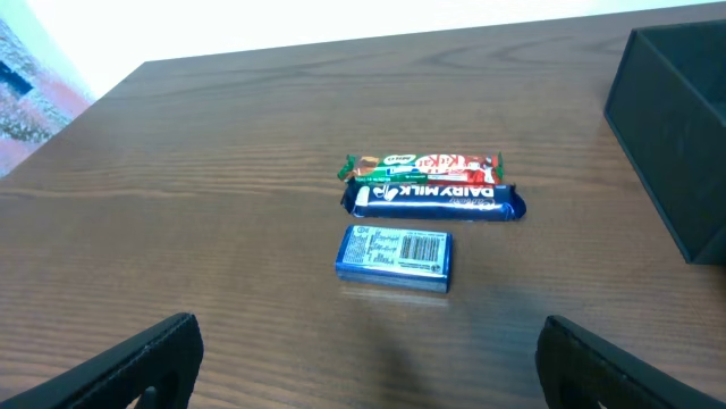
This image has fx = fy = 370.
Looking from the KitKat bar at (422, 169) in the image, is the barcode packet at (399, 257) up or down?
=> Down.
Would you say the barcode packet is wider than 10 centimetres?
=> No.
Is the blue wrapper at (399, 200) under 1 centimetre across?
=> No.
